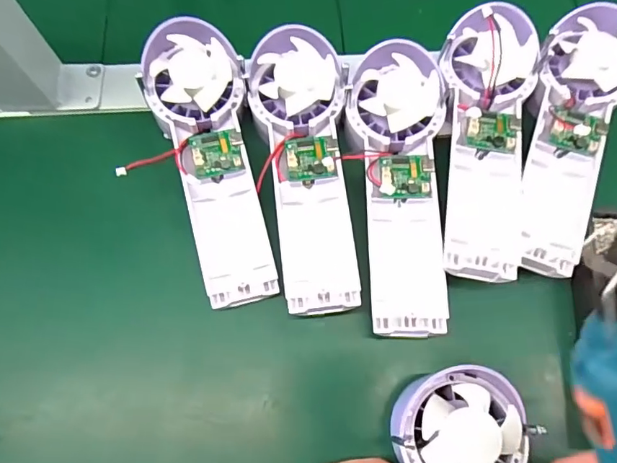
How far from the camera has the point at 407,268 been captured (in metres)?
0.272

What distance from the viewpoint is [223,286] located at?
28.5 centimetres

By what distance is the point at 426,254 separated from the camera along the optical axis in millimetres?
276

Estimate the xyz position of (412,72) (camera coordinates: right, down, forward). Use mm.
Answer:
(66, -101, 299)

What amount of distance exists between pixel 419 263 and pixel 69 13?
509mm

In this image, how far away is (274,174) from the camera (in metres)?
0.288

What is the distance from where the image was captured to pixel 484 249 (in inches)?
10.47

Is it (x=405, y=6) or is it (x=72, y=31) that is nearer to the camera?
(x=72, y=31)

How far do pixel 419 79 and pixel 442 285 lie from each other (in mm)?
132

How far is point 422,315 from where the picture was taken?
0.867ft

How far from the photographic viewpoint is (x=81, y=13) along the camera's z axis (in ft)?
1.831

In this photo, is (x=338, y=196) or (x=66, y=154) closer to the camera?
(x=338, y=196)

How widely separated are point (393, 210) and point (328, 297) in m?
0.069

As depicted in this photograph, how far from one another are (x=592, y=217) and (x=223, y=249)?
8.91 inches

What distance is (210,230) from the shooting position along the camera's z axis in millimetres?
298

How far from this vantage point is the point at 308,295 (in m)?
0.270

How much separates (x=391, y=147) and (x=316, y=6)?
936mm

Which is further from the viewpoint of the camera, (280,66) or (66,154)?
(66,154)

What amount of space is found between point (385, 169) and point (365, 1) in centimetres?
95.9

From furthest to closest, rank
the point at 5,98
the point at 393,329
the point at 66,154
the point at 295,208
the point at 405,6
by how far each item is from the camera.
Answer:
the point at 405,6, the point at 66,154, the point at 5,98, the point at 295,208, the point at 393,329

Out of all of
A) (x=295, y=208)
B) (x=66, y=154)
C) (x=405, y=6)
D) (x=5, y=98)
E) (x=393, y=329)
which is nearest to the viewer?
(x=393, y=329)

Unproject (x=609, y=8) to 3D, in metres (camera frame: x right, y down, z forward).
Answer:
(0.190, -0.141, 0.298)

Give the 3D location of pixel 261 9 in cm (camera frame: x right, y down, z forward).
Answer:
(-10.7, -50.1, 106.9)
